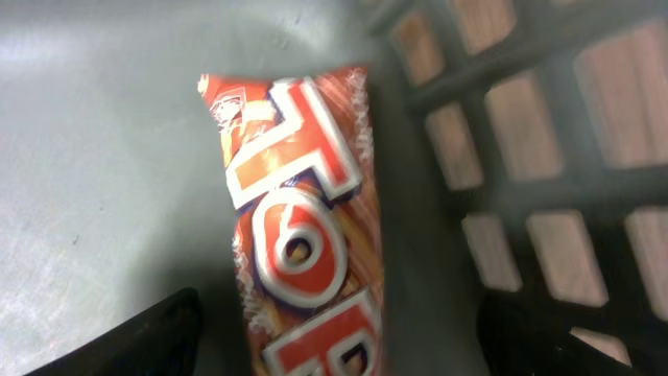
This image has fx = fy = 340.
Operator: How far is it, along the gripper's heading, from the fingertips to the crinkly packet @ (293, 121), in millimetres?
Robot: 16 millimetres
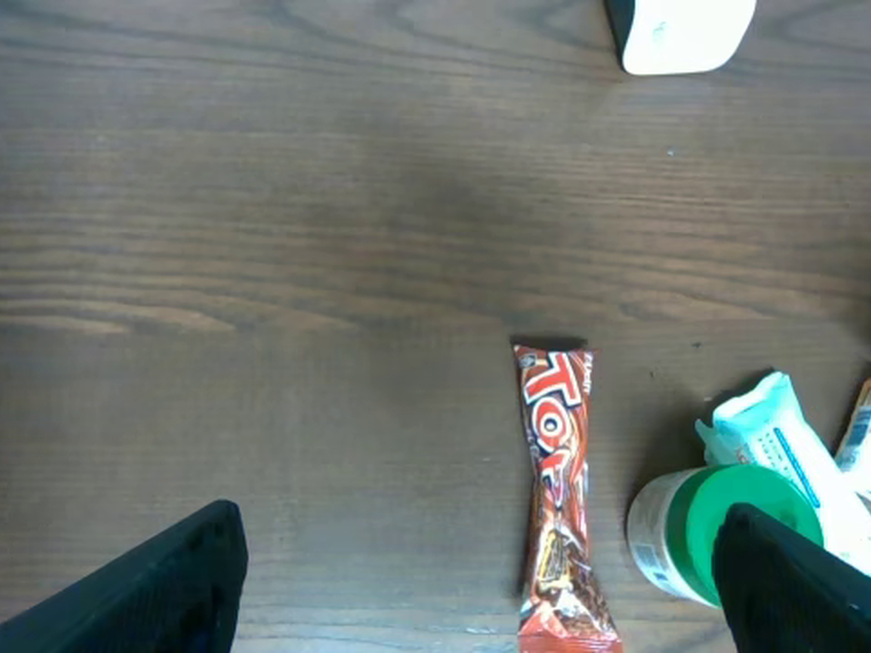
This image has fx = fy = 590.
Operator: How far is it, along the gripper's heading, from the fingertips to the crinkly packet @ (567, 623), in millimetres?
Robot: 127 millimetres
